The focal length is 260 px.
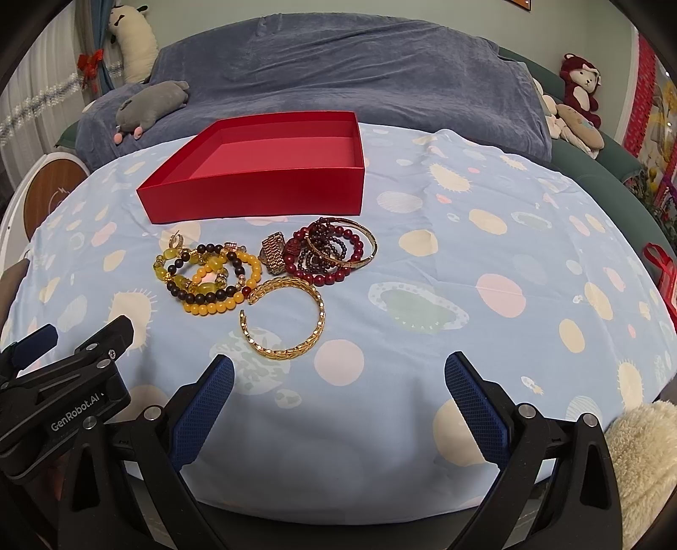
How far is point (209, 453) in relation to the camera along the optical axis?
0.360 ft

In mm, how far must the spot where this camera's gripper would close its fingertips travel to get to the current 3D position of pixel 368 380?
28

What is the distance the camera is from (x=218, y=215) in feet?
0.784

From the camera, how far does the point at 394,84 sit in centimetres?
93.4

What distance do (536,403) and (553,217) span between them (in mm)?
290

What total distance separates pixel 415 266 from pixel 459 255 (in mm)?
47

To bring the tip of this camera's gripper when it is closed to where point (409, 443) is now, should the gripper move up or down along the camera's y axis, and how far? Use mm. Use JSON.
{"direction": "down", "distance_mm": 49}

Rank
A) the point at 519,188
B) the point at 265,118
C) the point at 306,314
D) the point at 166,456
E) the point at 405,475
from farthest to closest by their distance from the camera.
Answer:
the point at 265,118 → the point at 519,188 → the point at 306,314 → the point at 405,475 → the point at 166,456

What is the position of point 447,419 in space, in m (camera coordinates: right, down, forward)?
(0.061, 0.077, 0.127)

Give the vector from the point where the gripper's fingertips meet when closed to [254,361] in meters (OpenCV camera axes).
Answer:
(-0.053, 0.011, 0.020)

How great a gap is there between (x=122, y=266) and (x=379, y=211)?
270 millimetres

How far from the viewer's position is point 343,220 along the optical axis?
0.230m

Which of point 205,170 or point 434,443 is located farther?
point 205,170

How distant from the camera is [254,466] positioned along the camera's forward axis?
10.9cm

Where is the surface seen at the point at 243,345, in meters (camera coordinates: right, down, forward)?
(-0.061, 0.039, 0.157)

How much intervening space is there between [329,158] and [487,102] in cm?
116.0

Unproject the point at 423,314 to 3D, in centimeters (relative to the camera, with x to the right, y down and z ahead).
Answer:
(5.7, 2.1, 17.3)

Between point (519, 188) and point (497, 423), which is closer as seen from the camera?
point (497, 423)

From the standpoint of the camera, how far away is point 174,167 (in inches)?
10.52

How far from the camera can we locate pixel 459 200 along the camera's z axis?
0.899 ft

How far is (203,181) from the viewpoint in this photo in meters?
0.207

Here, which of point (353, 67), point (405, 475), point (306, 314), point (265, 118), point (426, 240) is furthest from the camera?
point (353, 67)

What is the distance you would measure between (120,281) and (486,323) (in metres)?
0.319

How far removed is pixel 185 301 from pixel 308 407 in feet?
0.379

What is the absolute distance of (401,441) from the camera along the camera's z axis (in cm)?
12.0

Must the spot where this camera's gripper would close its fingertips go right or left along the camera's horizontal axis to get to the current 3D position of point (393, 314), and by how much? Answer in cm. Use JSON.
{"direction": "right", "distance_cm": 3.5}

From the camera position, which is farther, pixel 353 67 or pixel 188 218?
pixel 353 67
